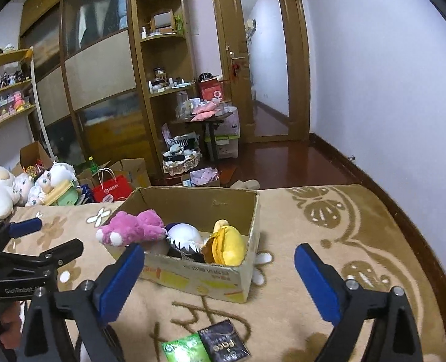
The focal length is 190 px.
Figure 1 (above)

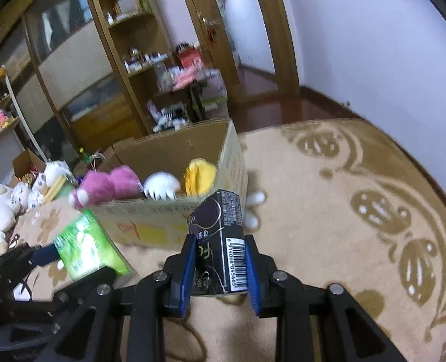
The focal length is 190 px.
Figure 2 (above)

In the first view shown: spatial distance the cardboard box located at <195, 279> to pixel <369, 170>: 57.4 in
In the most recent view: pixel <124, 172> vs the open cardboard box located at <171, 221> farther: Pixel <124, 172>
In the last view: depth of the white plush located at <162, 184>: 10.5 in
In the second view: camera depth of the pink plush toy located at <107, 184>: 8.6 in
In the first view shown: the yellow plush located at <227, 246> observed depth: 10.2 in
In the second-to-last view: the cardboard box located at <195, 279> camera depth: 8.9 in
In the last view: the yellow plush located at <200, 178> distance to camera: 9.1 in
